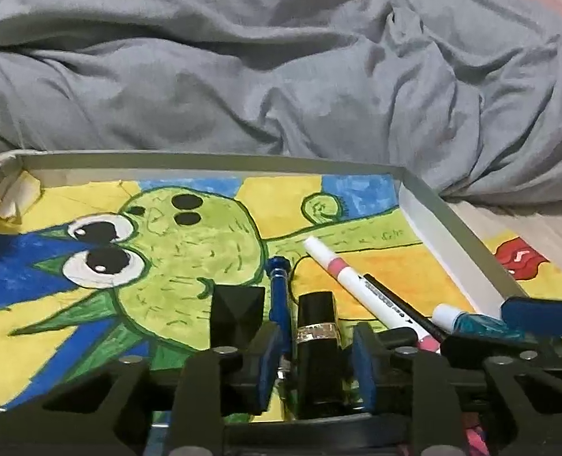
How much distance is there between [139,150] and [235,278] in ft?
0.566

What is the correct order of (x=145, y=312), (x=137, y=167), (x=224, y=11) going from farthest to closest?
(x=224, y=11) > (x=137, y=167) > (x=145, y=312)

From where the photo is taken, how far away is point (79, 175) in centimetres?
34.4

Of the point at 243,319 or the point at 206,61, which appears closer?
the point at 243,319

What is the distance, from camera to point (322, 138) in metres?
0.382

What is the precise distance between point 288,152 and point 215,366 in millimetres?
308

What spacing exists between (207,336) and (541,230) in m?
0.332

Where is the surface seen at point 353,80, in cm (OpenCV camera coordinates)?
(6.6, -13.6, 37.7)

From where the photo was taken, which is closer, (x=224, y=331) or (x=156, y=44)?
(x=224, y=331)

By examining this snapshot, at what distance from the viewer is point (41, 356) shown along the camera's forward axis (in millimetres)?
188

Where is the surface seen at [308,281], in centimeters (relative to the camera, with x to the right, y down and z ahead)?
(1.7, 3.4, 27.0)

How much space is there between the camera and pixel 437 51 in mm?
407

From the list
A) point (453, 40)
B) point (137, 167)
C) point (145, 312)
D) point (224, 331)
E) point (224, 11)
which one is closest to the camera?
point (224, 331)

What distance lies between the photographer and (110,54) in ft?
1.208

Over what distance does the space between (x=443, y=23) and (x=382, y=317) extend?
41.0 cm

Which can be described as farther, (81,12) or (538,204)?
(538,204)

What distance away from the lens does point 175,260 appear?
0.909 feet

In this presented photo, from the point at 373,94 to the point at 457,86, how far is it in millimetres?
117

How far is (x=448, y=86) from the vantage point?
0.393 metres

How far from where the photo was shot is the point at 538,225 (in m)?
0.381

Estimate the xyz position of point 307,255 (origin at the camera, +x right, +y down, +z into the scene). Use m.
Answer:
(0.018, 0.019, 0.295)

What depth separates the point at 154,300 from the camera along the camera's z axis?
241 millimetres

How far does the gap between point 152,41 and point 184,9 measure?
0.044 meters
